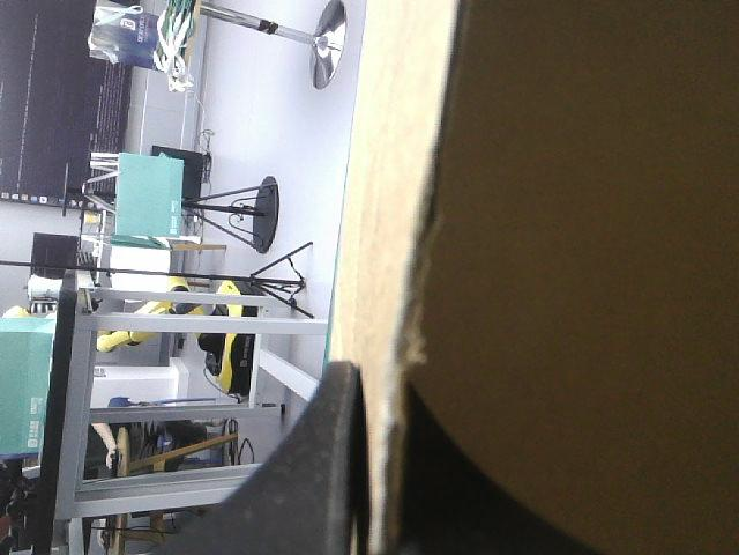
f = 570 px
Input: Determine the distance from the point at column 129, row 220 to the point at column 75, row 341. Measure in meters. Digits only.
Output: 1.86
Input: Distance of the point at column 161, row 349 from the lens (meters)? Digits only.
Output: 5.27
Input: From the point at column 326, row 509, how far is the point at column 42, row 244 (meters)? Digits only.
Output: 4.59
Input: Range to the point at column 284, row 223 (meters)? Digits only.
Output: 3.38
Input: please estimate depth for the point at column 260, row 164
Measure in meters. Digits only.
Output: 3.82
